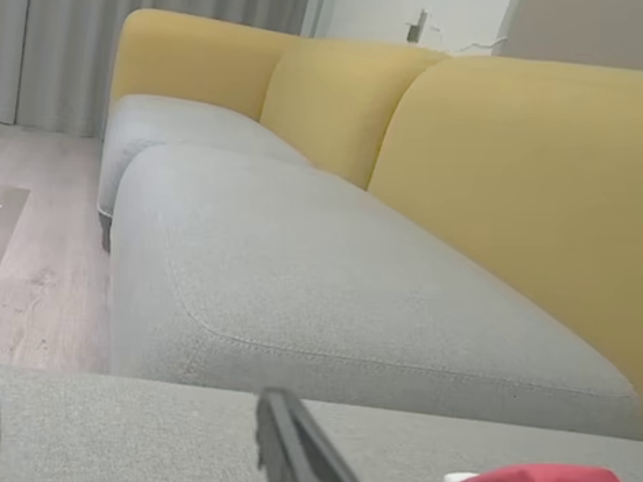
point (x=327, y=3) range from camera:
3.4 meters
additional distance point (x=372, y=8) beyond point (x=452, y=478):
2.5 meters
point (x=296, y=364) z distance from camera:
0.7 meters
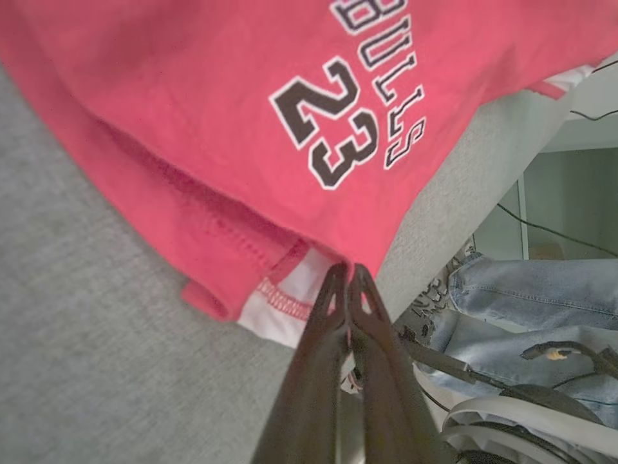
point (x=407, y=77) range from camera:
0.1 meters
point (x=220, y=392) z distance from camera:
0.1 meters
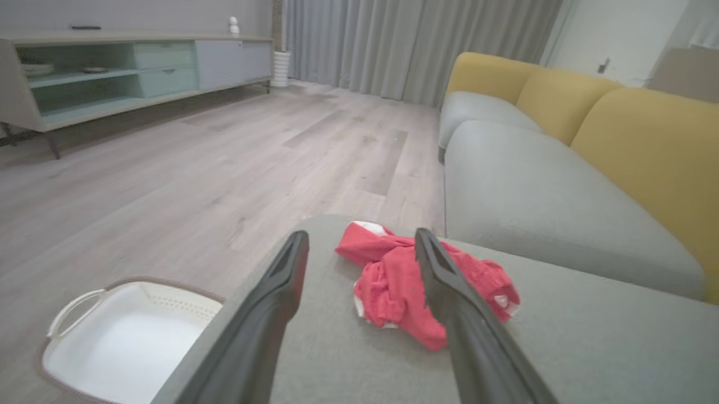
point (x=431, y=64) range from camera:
3.3 meters
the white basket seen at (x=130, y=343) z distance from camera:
0.5 meters
